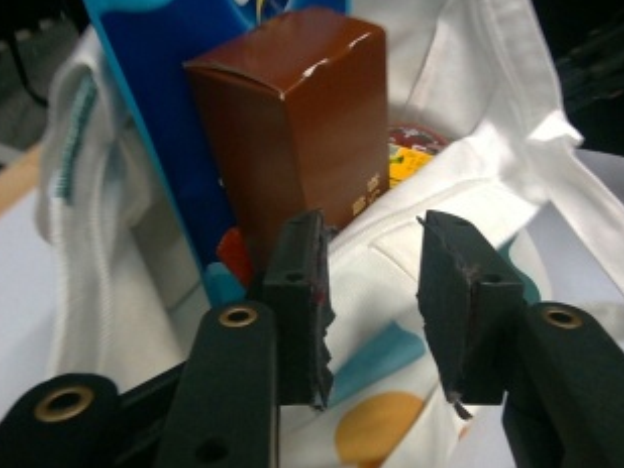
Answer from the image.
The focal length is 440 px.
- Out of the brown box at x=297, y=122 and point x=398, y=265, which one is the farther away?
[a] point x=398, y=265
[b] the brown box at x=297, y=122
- a
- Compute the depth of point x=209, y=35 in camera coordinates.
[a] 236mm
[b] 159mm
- b
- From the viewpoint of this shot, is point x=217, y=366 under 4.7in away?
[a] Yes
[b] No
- a
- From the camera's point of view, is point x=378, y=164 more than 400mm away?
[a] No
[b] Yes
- a
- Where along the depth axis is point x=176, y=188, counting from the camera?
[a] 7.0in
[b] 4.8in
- a
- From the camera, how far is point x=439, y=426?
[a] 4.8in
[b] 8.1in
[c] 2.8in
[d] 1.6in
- b
